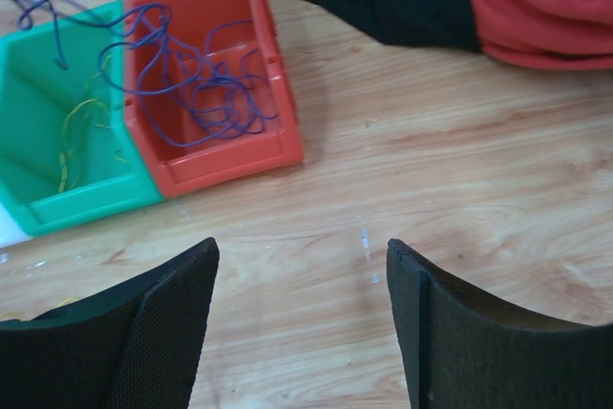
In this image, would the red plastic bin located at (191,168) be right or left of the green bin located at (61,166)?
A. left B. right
B
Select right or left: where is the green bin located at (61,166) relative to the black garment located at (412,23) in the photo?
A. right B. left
B
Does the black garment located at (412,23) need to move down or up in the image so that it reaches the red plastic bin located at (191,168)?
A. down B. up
A
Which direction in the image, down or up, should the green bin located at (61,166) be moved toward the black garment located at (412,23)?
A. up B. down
A
